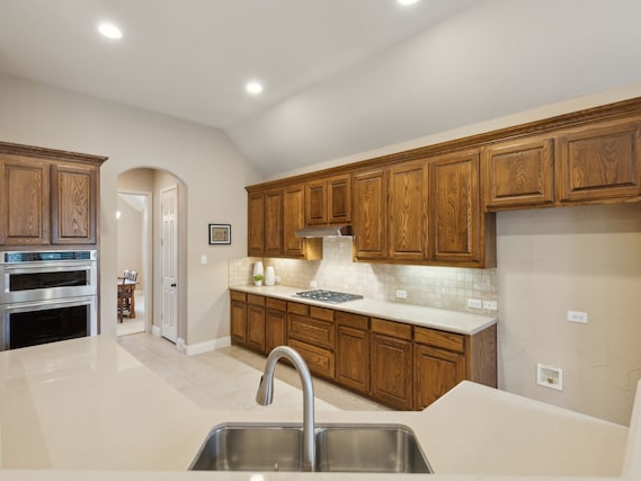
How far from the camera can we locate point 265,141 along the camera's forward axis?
472 centimetres

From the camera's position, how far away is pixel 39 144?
11.3ft

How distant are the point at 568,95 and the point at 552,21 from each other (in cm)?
59

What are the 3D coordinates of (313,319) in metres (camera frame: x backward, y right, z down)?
(-3.78, -0.08, 0.86)

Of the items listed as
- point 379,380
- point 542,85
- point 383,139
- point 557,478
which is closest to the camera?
point 557,478

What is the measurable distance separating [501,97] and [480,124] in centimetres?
30

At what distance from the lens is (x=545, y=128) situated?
254cm

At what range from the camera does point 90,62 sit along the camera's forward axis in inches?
123

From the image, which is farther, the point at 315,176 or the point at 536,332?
the point at 315,176

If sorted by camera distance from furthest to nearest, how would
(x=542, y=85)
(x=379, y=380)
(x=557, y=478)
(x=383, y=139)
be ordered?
(x=383, y=139)
(x=379, y=380)
(x=542, y=85)
(x=557, y=478)

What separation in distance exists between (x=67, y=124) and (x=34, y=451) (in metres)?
3.72

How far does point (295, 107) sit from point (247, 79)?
70 cm

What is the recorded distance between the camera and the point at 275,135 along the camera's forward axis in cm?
453

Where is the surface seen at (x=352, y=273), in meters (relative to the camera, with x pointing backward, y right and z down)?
(-4.23, 0.38, 0.40)

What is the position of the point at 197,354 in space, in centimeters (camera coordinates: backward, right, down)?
(-464, -167, 154)

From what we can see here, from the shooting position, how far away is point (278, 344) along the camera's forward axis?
164 inches

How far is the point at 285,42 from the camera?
9.24 ft

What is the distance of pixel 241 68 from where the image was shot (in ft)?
10.7

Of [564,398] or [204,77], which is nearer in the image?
[564,398]

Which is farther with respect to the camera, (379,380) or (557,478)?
(379,380)

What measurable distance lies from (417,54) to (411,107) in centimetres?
53

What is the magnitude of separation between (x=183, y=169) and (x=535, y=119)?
396 cm

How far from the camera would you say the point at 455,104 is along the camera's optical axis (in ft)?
10.1
